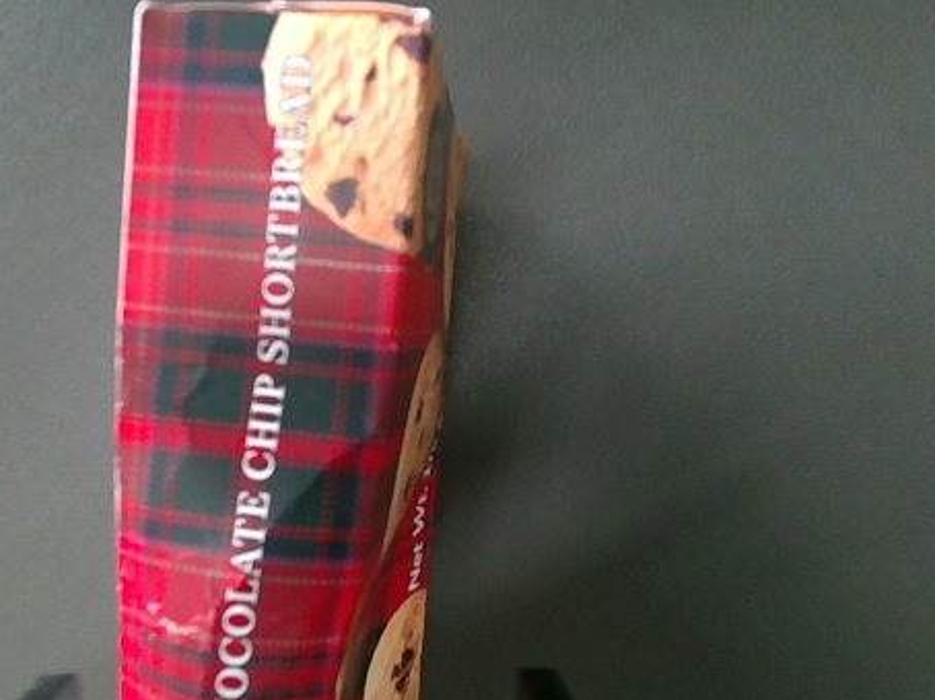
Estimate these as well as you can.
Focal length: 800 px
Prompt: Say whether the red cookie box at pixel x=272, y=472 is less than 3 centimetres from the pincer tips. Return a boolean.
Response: false

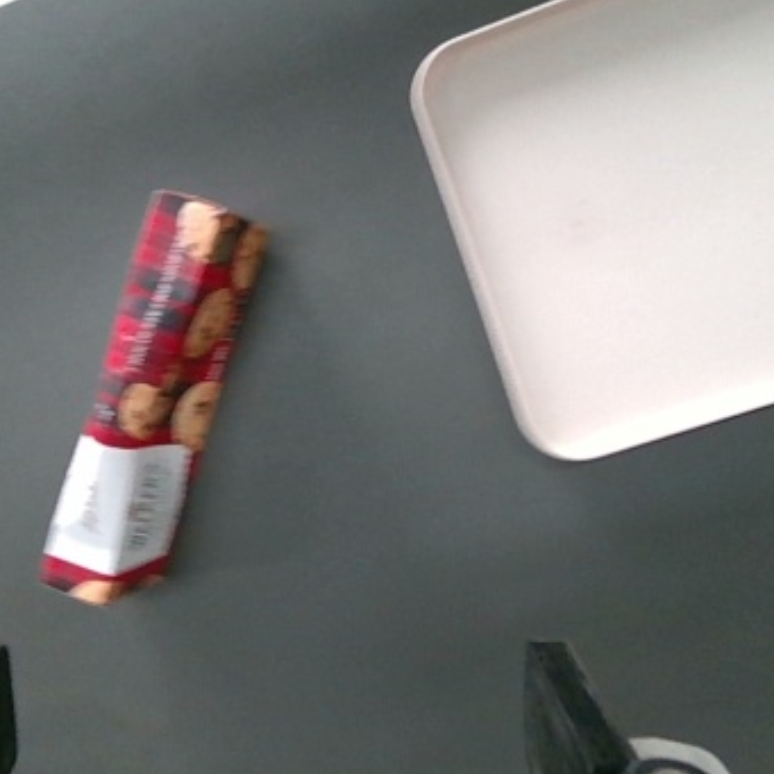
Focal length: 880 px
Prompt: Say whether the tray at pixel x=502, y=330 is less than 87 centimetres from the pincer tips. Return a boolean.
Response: true

